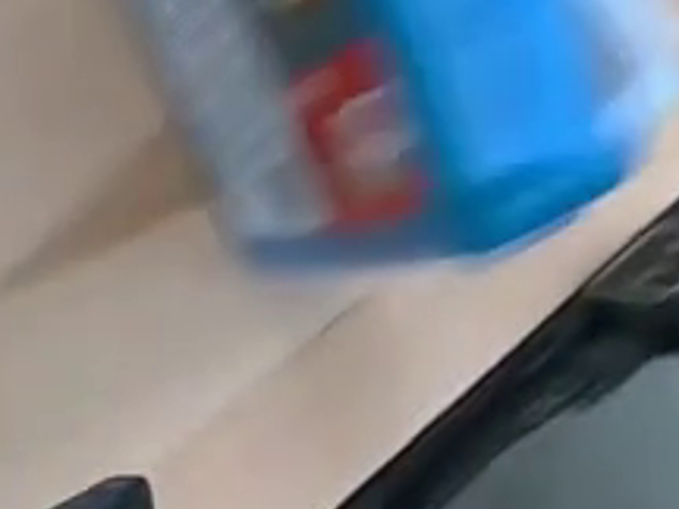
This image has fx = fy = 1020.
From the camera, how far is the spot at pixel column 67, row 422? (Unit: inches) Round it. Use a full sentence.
The spot at pixel column 67, row 422 appears at a camera distance of 12 inches.
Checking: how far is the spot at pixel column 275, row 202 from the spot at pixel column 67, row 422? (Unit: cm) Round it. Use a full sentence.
The distance separating the spot at pixel column 275, row 202 and the spot at pixel column 67, row 422 is roughly 10 centimetres.
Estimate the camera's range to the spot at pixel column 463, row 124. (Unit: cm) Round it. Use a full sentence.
From the viewpoint of this photo, the spot at pixel column 463, row 124 is 19 centimetres away.
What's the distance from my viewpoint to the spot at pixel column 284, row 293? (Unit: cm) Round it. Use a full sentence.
The spot at pixel column 284, row 293 appears at a camera distance of 34 centimetres.
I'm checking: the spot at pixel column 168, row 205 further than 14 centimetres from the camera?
Yes.
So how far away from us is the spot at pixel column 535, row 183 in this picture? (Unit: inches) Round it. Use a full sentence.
The spot at pixel column 535, row 183 has a depth from the camera of 8 inches.
